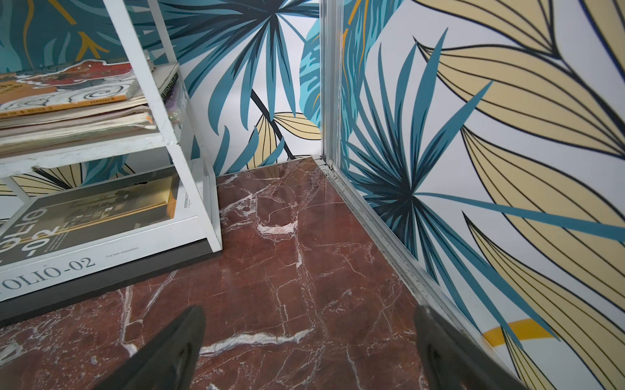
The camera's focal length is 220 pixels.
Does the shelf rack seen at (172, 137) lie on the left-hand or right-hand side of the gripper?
Left.
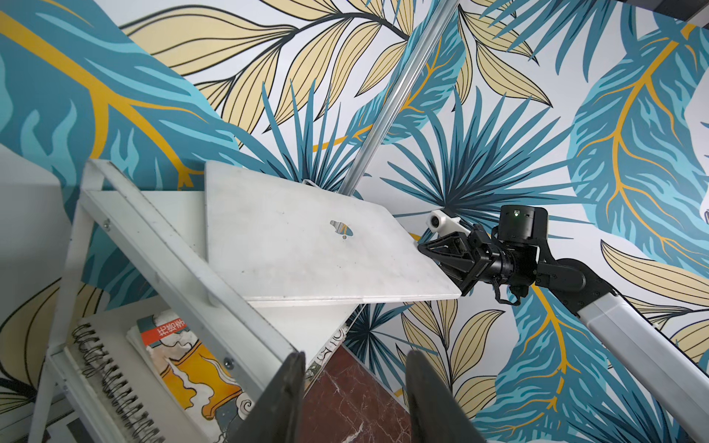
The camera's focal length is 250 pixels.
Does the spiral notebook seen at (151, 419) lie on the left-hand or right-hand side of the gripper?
Left.
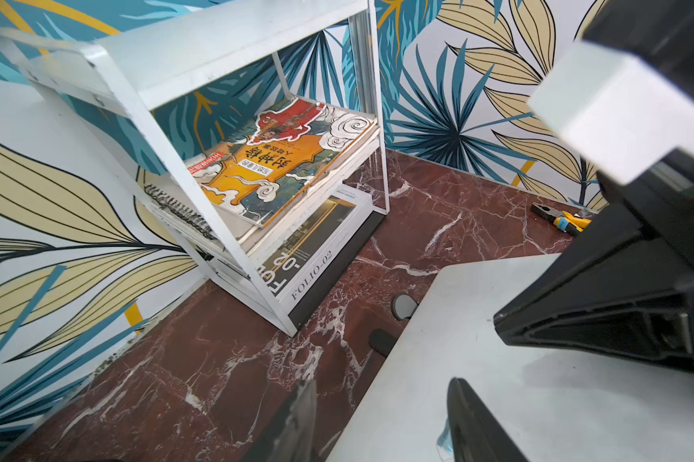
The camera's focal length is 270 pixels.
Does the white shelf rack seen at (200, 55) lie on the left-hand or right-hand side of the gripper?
Left.
